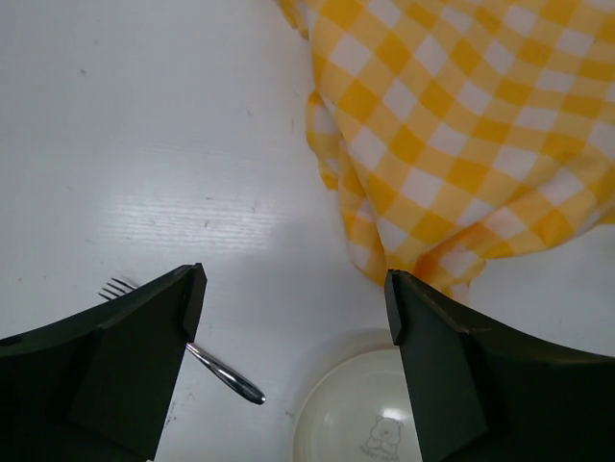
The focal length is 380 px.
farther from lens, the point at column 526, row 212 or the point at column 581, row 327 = the point at column 581, row 327
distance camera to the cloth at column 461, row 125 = 31 cm
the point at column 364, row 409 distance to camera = 39 cm
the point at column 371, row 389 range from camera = 39 cm
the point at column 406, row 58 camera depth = 30 cm
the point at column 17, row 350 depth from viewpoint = 7 cm
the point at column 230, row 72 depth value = 38 cm
